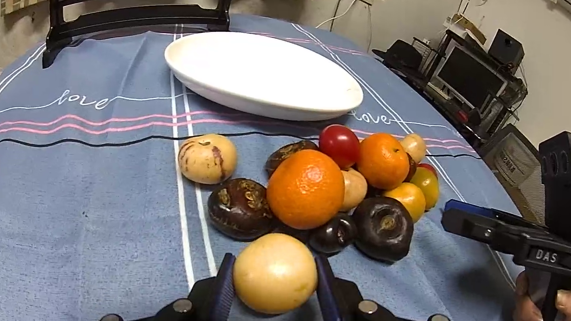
The true width of the speckled cream fruit is 41 millimeters.
Taking depth into account, the empty white dish at x=262, y=75 and the blue tablecloth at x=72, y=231 are 288 millimeters apart.
The speckled cream fruit sits 155 millimeters from the camera.
